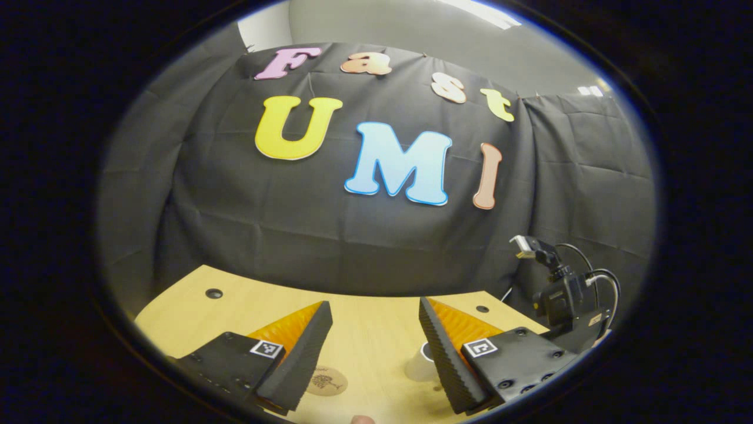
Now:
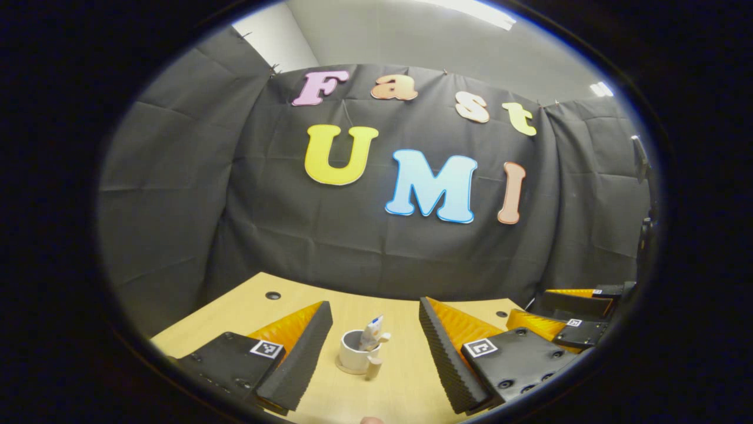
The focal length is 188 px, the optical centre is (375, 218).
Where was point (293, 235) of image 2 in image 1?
[238, 220]
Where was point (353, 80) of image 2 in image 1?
[324, 56]
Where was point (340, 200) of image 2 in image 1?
[293, 177]
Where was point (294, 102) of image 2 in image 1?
[257, 76]
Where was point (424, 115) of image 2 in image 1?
[396, 90]
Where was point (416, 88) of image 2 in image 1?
[391, 65]
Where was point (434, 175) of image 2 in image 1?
[403, 151]
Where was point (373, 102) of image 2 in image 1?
[342, 75]
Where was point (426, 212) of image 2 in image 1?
[392, 191]
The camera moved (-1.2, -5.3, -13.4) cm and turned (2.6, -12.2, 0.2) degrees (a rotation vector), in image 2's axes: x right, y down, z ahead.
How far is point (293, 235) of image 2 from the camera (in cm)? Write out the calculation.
In image 1: (238, 220)
Lens distortion: too large to triangulate
Depth ~ 85.0 cm
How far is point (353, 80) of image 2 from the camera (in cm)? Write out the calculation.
In image 1: (324, 56)
Lens distortion: too large to triangulate
Depth ~ 85.4 cm
